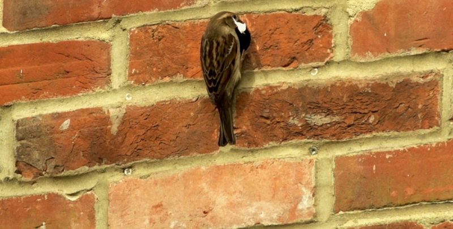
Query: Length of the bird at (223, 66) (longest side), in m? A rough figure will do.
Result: 0.14 metres
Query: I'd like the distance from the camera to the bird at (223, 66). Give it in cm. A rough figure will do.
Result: 148 centimetres
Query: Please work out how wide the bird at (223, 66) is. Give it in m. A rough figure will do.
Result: 0.04 metres
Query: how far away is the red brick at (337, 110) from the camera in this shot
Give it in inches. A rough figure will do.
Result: 56 inches
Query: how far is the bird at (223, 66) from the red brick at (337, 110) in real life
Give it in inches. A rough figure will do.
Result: 6 inches
